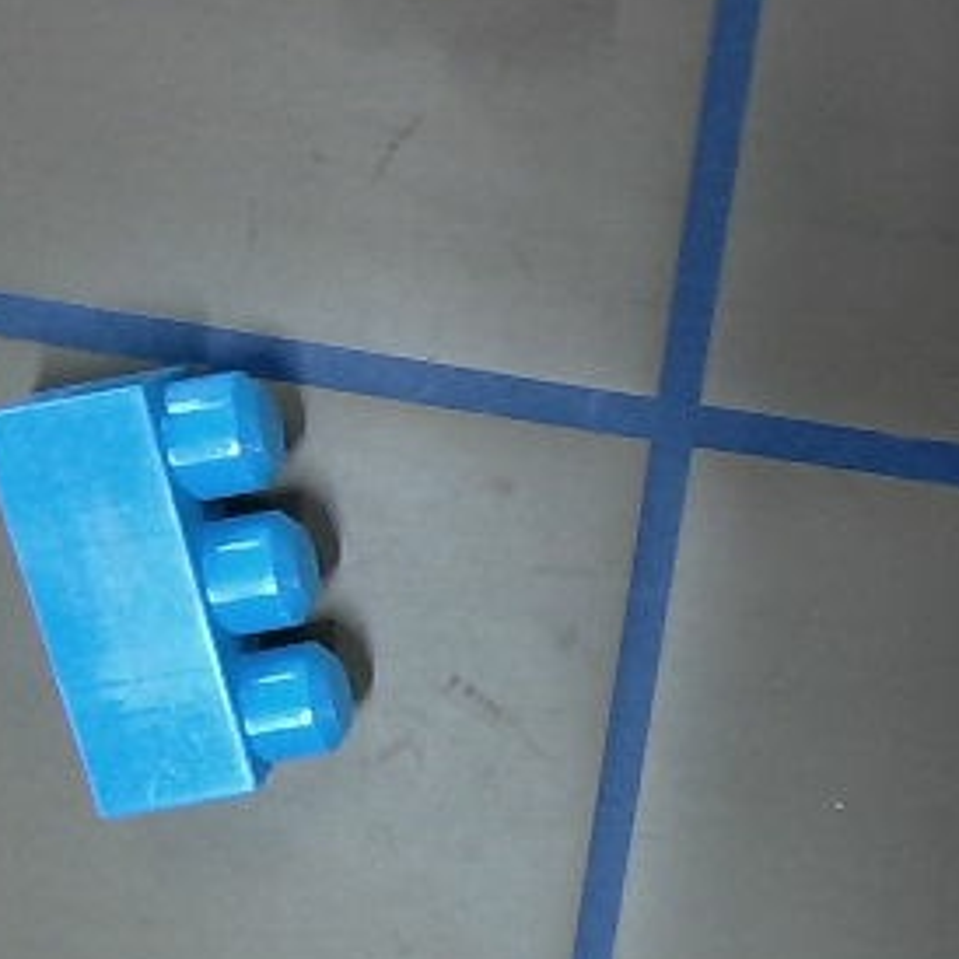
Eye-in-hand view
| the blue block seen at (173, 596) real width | 2.5 inches. |
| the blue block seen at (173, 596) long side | 3.8 inches. |
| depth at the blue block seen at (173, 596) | 14.0 inches. |
